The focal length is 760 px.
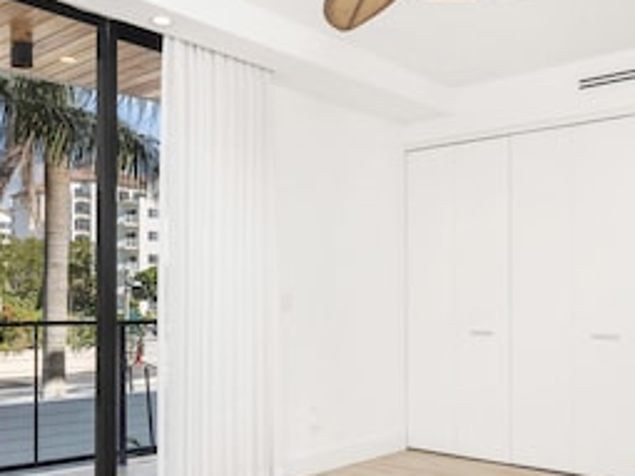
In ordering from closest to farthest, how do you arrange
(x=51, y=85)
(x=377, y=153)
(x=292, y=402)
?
(x=51, y=85) → (x=292, y=402) → (x=377, y=153)

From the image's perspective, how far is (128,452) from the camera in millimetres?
4848

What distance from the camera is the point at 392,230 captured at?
5.90 metres

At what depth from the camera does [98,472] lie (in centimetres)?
389

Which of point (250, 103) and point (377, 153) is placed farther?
point (377, 153)

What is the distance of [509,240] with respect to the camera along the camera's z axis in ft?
17.8

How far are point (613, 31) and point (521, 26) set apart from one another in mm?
560

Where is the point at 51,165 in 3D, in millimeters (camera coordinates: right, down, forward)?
(-1413, -372, 4093)

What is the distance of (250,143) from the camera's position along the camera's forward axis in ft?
14.9

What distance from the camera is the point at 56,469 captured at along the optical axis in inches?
193

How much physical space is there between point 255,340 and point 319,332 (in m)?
0.81

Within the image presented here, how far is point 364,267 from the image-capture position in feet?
18.4

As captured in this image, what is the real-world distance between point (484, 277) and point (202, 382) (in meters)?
2.33

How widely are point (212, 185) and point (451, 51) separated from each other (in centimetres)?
179

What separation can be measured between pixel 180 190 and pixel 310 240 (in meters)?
1.28

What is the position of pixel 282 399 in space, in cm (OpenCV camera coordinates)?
(-22, 104, 480)

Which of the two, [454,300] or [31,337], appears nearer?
[31,337]

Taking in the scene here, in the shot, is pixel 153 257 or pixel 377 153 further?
pixel 377 153

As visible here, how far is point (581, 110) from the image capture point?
16.7 feet

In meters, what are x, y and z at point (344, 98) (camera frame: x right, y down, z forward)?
(0.19, -0.94, 5.34)

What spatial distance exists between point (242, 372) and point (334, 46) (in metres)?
2.05

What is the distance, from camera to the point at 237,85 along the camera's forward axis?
177 inches

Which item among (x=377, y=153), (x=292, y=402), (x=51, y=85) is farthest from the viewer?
(x=377, y=153)
